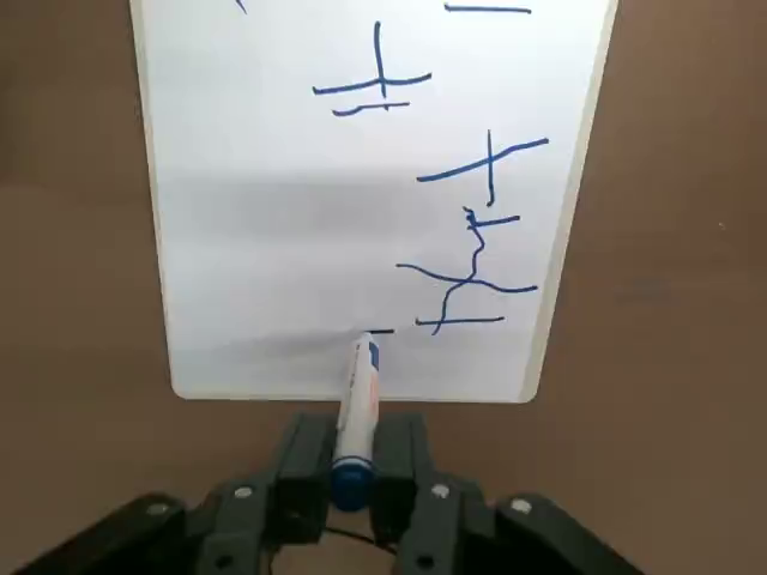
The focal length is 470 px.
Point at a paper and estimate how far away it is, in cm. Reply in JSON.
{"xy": [301, 205], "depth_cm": 23.9}
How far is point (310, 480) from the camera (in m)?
0.107
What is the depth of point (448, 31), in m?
0.215
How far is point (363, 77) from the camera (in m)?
0.219
